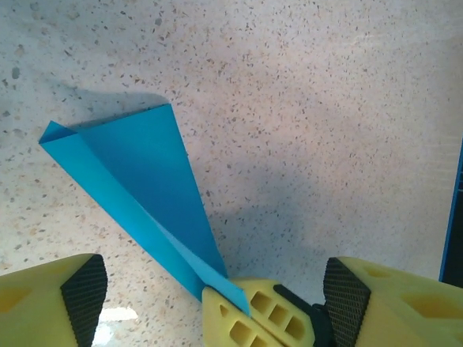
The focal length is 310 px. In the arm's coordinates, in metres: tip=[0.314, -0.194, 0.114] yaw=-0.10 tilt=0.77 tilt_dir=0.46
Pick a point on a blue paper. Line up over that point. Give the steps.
Blue paper: pixel (129, 161)
Going straight down, the gripper lands at: (99, 204)
Gap right in the picture ≈ 0.017 m
Gap up in the picture ≈ 0.023 m
Picture right, in the arm's axes = (cos(yaw), sin(yaw)) = (cos(-0.10), sin(-0.10)) = (0.995, -0.100)
Picture up, in the arm's axes = (-sin(yaw), cos(yaw)) = (0.100, 0.995)
Move = gap right × picture right + gap up × picture up = 0.017 × (0.995, -0.100) + 0.023 × (0.100, 0.995) = (0.019, 0.021) m
Target = tip + move = (0.314, -0.194) + (0.019, 0.021) = (0.333, -0.173) m
Length of the move = √(0.019² + 0.021²) = 0.028 m
Lined up to begin with (within 0.02 m)? 0.028 ≥ 0.02, so no
